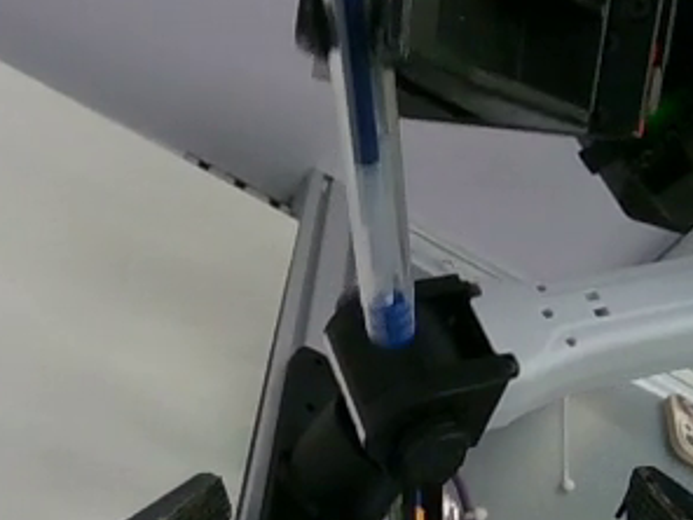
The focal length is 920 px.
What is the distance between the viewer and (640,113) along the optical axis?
0.622 feet

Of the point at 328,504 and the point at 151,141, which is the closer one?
the point at 328,504

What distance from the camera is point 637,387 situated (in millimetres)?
792

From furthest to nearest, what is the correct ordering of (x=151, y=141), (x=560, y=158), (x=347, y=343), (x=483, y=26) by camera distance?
(x=560, y=158)
(x=151, y=141)
(x=347, y=343)
(x=483, y=26)

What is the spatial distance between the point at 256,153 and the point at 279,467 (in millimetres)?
319

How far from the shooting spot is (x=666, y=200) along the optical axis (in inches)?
12.30

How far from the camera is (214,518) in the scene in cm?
14.0

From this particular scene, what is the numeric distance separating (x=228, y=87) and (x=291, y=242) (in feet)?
0.429

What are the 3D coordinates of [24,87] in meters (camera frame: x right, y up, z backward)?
(-0.209, 0.110, -0.638)

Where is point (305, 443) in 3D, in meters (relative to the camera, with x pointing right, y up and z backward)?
(-0.021, -0.098, -0.483)

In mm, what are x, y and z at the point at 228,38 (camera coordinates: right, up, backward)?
(-83, 157, -693)

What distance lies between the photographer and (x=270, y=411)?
53.9 centimetres

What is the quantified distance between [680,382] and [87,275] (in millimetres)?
559

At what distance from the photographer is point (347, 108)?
0.135 meters

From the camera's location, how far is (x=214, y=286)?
23.55 inches

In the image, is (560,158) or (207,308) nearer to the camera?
(207,308)

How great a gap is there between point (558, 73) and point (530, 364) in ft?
0.850

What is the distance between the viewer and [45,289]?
0.523 metres

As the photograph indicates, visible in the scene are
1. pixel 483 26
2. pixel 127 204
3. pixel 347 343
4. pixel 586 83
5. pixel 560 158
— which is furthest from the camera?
pixel 560 158

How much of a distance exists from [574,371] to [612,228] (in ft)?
1.172

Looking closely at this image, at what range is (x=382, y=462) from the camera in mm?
429

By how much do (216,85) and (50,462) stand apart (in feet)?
1.168

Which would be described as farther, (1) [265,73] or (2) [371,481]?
(1) [265,73]
